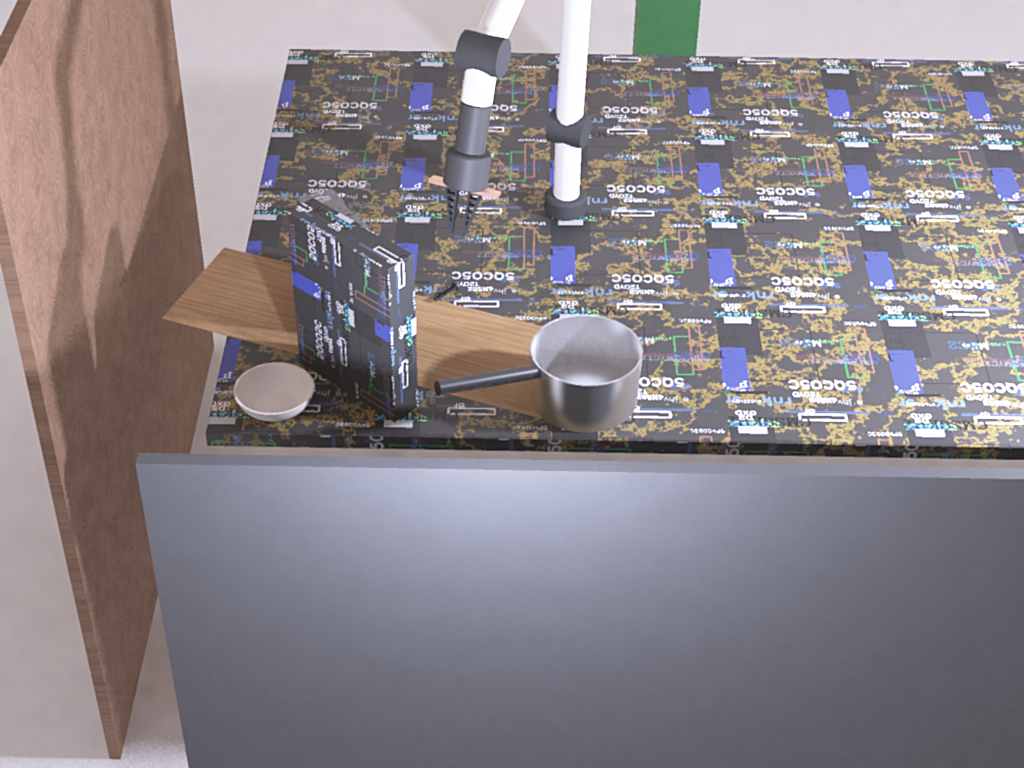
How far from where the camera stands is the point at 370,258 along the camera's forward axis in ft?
8.120

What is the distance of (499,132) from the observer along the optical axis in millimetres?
3271

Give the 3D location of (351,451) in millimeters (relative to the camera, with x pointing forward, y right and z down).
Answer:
(3748, -345, 145)

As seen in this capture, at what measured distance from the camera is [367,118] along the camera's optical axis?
3303 millimetres

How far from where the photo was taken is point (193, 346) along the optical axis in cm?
375.6

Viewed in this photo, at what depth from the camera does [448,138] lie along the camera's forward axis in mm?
3253

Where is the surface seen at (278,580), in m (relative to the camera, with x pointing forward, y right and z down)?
(2.320, -0.311, 0.262)

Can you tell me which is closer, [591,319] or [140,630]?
[591,319]

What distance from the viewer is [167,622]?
7.798ft

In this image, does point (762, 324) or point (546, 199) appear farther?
point (546, 199)

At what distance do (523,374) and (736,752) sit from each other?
0.635m

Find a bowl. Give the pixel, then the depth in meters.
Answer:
(274, 391), 2.688 meters

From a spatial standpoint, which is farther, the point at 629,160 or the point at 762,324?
the point at 629,160

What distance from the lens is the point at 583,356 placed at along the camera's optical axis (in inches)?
107.99

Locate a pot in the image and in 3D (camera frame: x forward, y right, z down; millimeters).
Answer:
(577, 362), at (2750, 103, -34)

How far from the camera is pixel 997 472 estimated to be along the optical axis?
2193 millimetres

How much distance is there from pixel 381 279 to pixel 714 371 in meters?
0.585

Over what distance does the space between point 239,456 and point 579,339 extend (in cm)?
70.9

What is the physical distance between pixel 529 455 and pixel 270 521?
1537 mm
